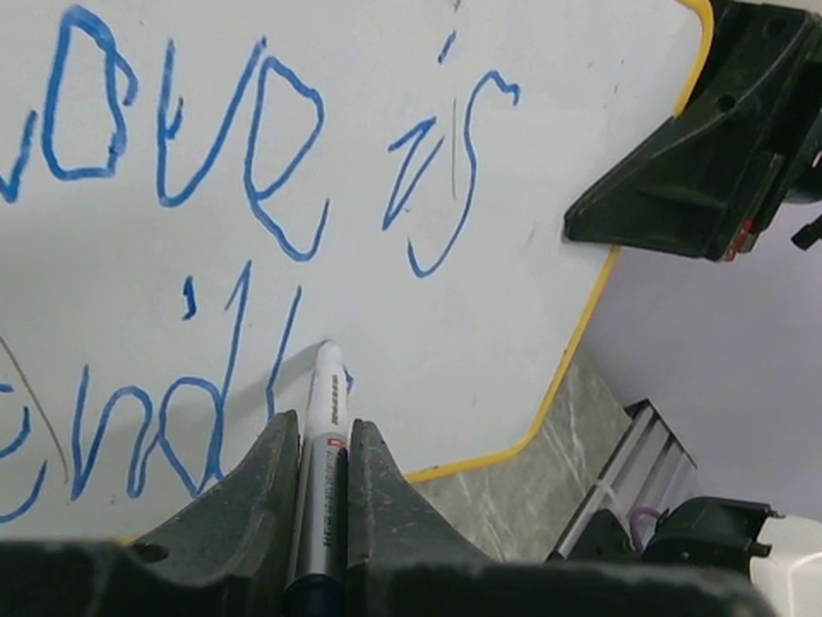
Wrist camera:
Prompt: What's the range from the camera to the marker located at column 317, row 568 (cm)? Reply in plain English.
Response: From the lens, the marker located at column 317, row 568 is about 9.4 cm away.

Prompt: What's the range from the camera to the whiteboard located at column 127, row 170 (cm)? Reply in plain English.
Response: From the lens, the whiteboard located at column 127, row 170 is about 15.6 cm away.

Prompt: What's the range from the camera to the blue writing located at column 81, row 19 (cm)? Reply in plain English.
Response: From the lens, the blue writing located at column 81, row 19 is about 13.6 cm away.

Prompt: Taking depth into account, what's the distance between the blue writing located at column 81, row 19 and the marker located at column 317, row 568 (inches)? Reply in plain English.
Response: The segment joining the blue writing located at column 81, row 19 and the marker located at column 317, row 568 has a length of 4.7 in.

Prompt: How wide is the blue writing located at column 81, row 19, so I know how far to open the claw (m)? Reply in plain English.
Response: The true width of the blue writing located at column 81, row 19 is 0.017 m.

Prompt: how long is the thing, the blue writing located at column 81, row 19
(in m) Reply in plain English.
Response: The length of the blue writing located at column 81, row 19 is about 0.034 m.

